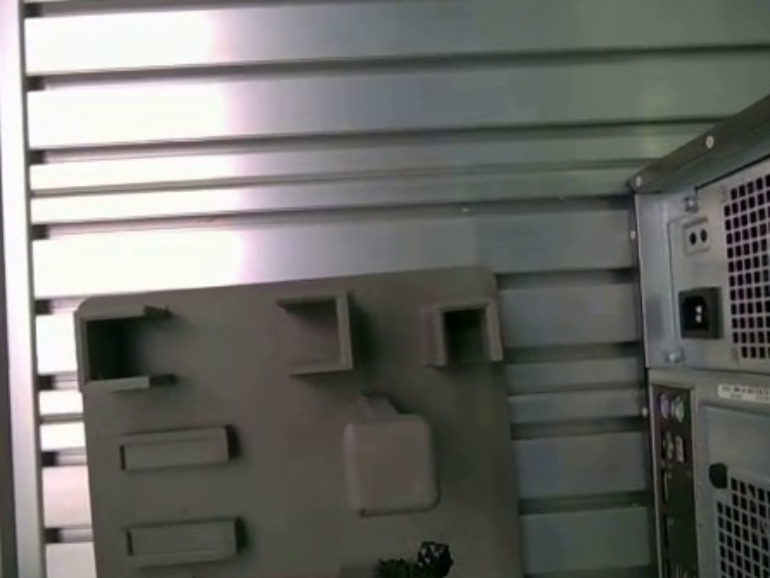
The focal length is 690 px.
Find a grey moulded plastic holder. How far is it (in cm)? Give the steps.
Location: (109, 332)
Endpoints: (123, 306), (126, 391)
Size in the image = √((126 - 123)² + (391 - 306)²) = 85 px
Real size ≈ 3.9 cm
Distance = focal length × real size / size in the image = 690 × 3.9 / 85 = 31.7 cm
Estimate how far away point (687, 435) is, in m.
0.313
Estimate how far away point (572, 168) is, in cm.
36.8
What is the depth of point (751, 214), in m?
0.280
